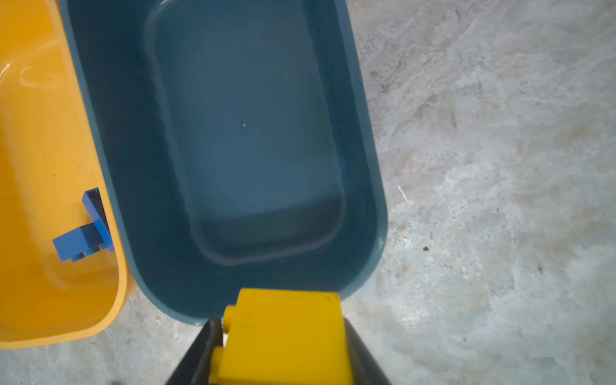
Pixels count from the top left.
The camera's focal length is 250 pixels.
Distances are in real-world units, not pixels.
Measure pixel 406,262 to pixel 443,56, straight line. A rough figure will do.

That's roughly 0.15 m.

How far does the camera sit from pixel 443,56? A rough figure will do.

Pixel 443,56 sits about 0.19 m away.

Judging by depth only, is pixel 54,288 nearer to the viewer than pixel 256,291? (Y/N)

N

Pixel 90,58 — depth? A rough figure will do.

0.14 m.

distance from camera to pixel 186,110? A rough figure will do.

About 0.20 m from the camera.

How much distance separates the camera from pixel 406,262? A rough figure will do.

About 0.21 m.

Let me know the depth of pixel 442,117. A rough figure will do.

That's 0.20 m.

